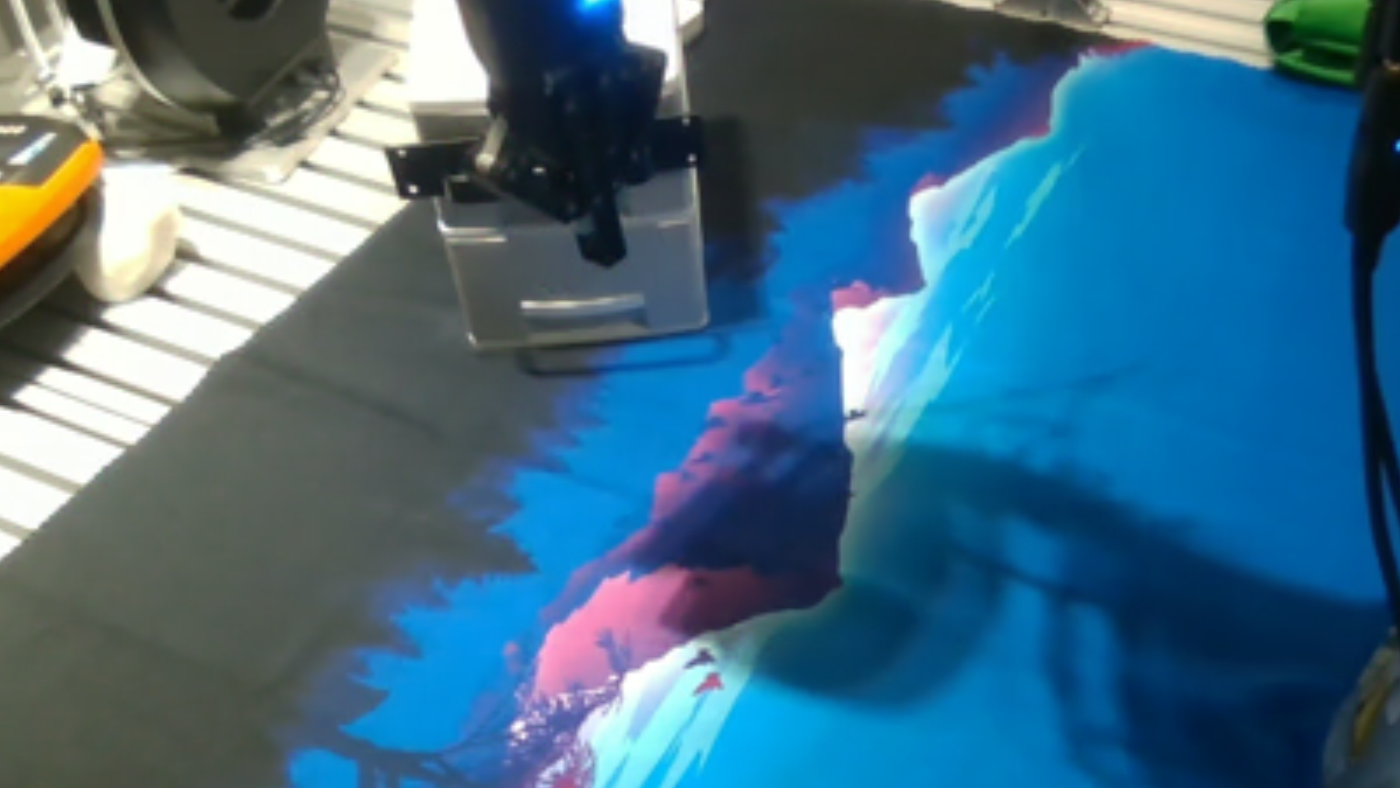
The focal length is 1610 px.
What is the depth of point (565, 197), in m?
0.786
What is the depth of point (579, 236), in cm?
81.1
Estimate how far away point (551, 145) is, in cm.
75.9
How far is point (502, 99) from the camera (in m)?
0.739
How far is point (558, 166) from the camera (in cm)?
77.9
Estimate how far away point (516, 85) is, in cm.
72.7
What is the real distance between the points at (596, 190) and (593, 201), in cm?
0.6
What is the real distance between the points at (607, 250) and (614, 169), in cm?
4.2
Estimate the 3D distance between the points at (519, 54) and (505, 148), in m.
0.047
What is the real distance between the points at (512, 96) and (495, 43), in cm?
2.6
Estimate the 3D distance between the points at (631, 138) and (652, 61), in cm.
3.8
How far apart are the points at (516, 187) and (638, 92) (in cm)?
9.3
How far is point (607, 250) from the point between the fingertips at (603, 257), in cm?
1.7
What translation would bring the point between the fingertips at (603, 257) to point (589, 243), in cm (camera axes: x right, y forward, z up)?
-0.4, -2.3, 0.3
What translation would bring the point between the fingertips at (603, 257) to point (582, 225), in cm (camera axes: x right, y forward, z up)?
-0.6, -3.3, 0.9
